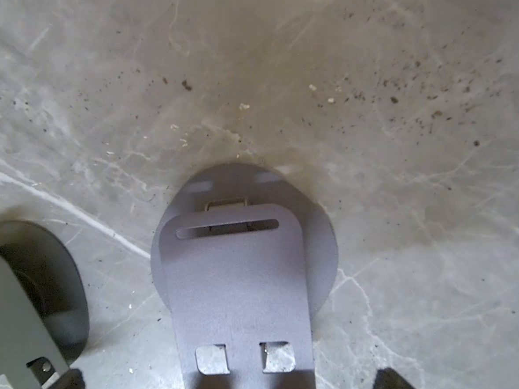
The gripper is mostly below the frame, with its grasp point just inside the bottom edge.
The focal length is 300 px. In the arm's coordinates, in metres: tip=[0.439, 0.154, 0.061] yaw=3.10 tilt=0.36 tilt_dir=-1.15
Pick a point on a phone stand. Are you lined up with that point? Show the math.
Phone stand: at (237, 293)
Spot straight below the gripper: (238, 333)
Gap right in the picture ≈ 0.000 m
Gap up in the picture ≈ 0.017 m
Picture right, in the arm's axes = (cos(yaw), sin(yaw)) = (cos(3.10), sin(3.10)) = (-0.999, 0.042)
Picture up, in the arm's axes = (-sin(yaw), cos(yaw)) = (-0.042, -0.999)
Move = gap right × picture right + gap up × picture up = 0.000 × (-0.999, 0.042) + 0.017 × (-0.042, -0.999) = (-0.001, -0.017) m
New position = tip + move = (0.439, 0.154) + (-0.001, -0.017) = (0.438, 0.137) m
Length of the move = √((-0.001)² + (-0.017)²) = 0.017 m
Lined up (within 0.02 m)? 0.017 < 0.02, so yes
